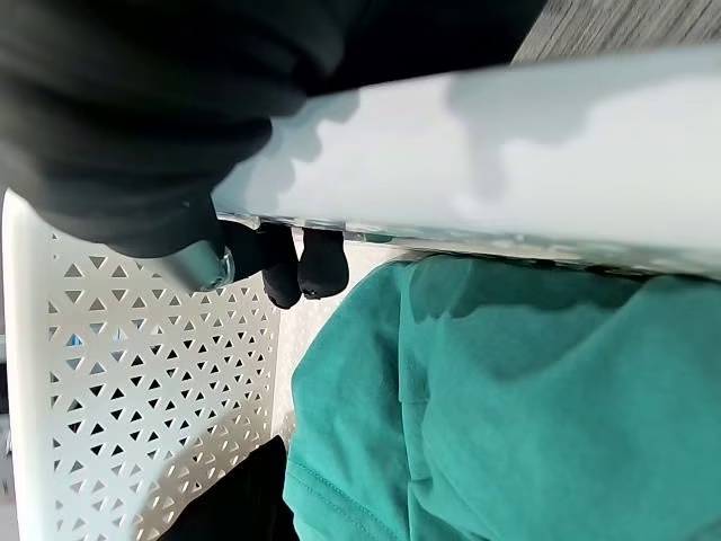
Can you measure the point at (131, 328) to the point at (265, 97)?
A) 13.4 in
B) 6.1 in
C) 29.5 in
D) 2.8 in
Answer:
B
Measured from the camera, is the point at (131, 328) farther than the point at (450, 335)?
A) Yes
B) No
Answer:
A
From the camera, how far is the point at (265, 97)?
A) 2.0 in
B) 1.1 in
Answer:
A
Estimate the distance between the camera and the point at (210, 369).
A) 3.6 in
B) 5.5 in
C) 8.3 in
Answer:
C
